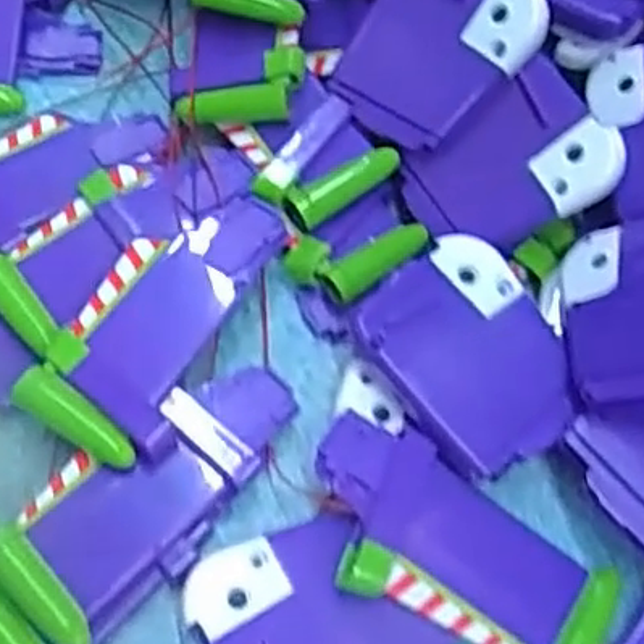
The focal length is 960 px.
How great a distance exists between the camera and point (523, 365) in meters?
0.27

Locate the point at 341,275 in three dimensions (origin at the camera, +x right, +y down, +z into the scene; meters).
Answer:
(0.006, -0.015, 0.294)

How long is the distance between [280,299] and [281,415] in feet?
0.15

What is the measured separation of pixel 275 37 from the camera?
0.31 m

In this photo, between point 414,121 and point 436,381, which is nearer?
point 436,381

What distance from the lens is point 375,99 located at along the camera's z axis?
30.3 centimetres

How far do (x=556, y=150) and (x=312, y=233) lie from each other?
0.08 metres

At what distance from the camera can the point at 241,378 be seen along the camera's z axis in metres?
0.28

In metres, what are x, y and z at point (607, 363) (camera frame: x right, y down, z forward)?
(0.077, 0.011, 0.261)

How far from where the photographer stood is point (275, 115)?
0.31m

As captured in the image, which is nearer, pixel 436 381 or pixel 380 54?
pixel 436 381

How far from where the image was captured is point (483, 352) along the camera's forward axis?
274 mm

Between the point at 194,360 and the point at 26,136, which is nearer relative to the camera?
the point at 194,360

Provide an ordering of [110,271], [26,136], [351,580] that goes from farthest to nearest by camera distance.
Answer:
[26,136], [110,271], [351,580]

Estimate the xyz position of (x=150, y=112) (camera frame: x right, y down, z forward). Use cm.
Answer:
(-6.0, -7.3, 32.6)

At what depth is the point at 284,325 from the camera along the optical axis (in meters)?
0.30

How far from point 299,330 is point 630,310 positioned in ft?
0.32

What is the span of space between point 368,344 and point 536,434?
52 mm

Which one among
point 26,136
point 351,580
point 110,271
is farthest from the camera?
point 26,136

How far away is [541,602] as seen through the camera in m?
0.27

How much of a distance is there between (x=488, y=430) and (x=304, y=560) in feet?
0.20

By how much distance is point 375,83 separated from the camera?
30.2cm

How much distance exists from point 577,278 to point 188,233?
11.7 centimetres
